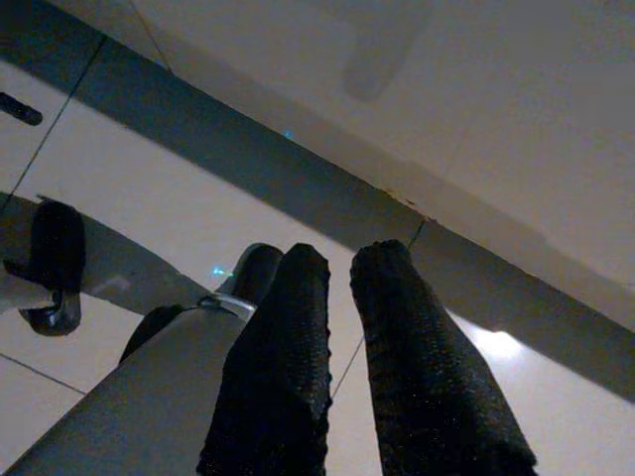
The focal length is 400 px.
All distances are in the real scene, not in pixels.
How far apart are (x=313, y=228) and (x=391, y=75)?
13.87 inches

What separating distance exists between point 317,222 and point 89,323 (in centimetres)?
37.9

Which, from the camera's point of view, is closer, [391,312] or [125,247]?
[391,312]

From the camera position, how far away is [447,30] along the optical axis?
0.693 ft

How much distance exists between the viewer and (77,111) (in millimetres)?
598

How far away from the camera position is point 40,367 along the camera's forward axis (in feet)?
1.948

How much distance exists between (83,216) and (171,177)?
0.144m

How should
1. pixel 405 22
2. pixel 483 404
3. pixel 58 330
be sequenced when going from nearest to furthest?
pixel 483 404
pixel 405 22
pixel 58 330

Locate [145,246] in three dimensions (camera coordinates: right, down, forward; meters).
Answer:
(-0.259, 0.025, 0.601)

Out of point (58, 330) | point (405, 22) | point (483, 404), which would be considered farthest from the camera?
point (58, 330)

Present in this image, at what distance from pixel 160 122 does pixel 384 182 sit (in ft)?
1.149

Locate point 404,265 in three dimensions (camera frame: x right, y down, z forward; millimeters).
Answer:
(19, 7, 84)

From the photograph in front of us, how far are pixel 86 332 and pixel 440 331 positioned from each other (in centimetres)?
66.5

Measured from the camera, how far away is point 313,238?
24.08 inches

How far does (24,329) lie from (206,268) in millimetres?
288

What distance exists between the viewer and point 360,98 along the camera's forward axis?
340mm

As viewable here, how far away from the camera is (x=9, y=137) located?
590mm

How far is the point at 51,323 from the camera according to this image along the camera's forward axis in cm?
58.0

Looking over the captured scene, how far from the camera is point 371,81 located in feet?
0.991

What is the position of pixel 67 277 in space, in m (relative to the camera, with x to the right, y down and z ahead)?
(-0.371, 0.071, 0.591)

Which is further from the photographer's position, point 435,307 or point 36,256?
point 36,256

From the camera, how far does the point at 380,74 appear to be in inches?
11.27

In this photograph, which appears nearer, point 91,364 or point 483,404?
point 483,404
